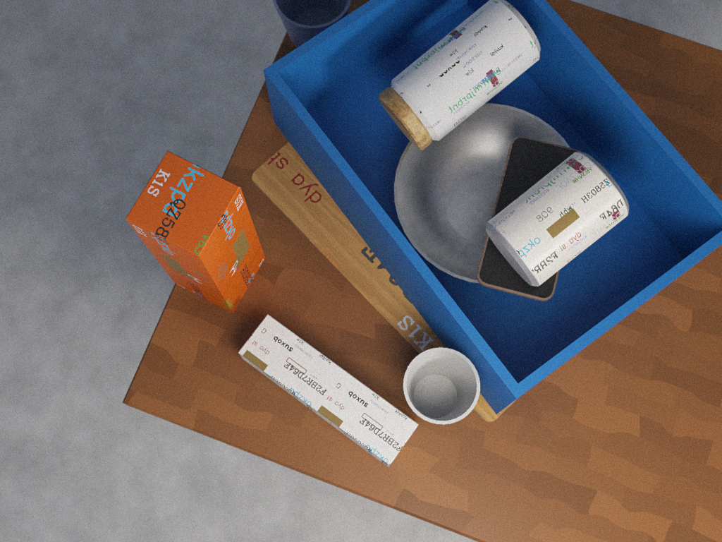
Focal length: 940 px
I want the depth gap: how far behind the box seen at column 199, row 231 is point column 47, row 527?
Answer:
Approximately 0.74 m
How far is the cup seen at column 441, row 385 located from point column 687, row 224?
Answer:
Approximately 0.28 m
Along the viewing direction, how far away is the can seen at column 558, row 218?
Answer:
Approximately 0.82 m
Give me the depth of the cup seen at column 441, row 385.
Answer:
Approximately 0.92 m
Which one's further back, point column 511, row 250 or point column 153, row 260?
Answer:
Point column 153, row 260
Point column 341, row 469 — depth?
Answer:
Approximately 0.90 m
